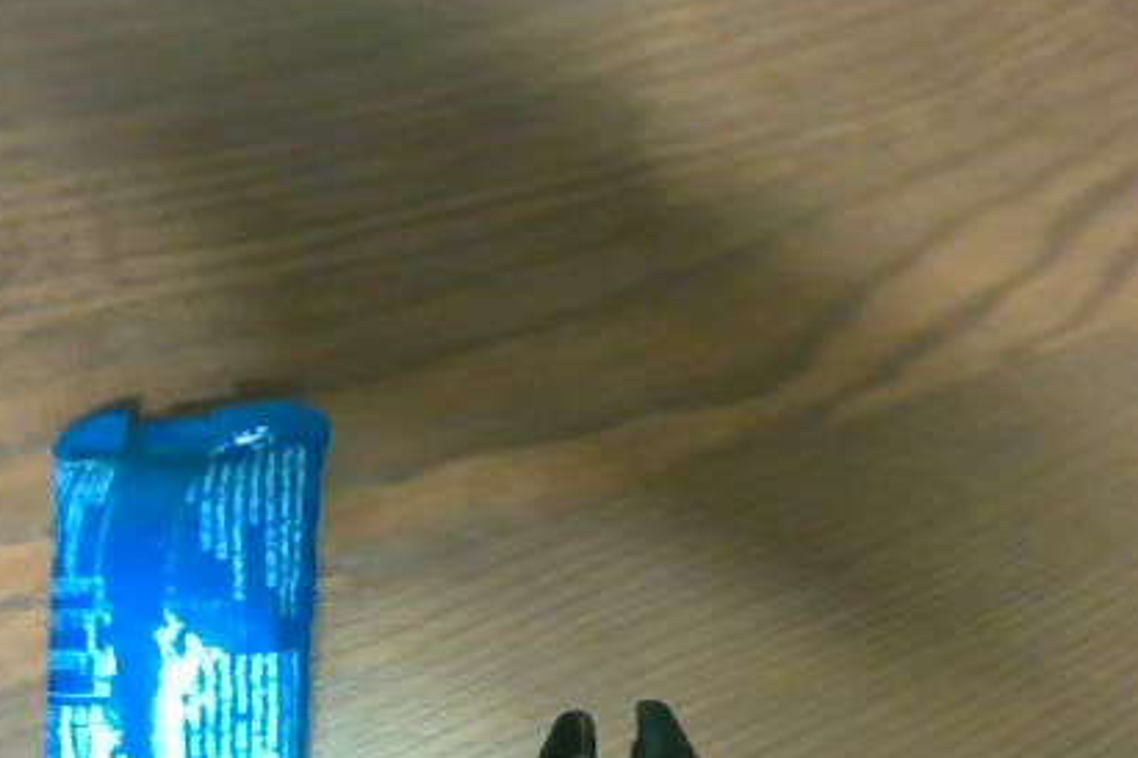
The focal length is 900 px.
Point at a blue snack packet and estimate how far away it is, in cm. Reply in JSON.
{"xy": [186, 493], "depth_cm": 18.7}
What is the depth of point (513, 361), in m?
0.237
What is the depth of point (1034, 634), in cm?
26.3
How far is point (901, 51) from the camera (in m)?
0.289
